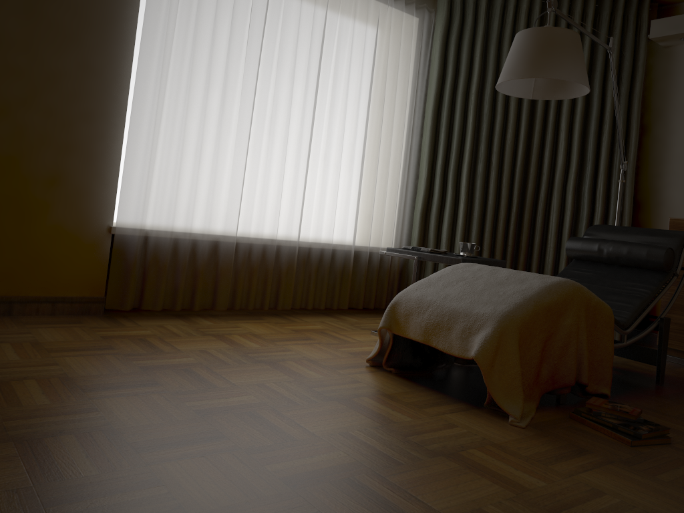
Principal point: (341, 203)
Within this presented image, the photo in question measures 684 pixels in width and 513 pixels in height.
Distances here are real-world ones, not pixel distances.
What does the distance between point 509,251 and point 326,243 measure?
1360mm

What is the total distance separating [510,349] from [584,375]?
1.56 feet

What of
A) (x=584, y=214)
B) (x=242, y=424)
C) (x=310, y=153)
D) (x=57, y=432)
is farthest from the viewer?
(x=584, y=214)

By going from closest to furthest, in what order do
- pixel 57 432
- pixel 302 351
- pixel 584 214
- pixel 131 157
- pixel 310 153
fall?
pixel 57 432 → pixel 302 351 → pixel 131 157 → pixel 310 153 → pixel 584 214

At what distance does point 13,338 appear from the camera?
2.49m

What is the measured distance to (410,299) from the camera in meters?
2.57

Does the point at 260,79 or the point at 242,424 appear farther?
the point at 260,79

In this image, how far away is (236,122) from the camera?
352 centimetres

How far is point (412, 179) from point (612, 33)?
1.78m

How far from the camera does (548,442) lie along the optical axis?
195 cm

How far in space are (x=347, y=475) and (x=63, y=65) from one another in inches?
97.8

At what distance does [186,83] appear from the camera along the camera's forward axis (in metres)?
3.30

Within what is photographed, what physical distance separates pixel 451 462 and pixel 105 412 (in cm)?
103

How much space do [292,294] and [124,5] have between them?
6.51ft

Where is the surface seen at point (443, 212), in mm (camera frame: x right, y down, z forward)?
(753, 70, 4388)

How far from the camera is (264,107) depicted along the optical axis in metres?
3.61

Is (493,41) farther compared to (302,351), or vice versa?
(493,41)

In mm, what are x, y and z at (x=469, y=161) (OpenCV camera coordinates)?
(930, -306, 4292)

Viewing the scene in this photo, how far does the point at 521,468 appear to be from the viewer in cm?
170

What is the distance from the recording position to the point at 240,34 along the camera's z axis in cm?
350

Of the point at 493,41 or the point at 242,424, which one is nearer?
the point at 242,424

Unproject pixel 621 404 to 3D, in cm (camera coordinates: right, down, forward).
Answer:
(106, 76, 223)

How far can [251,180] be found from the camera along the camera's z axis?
3.59 metres
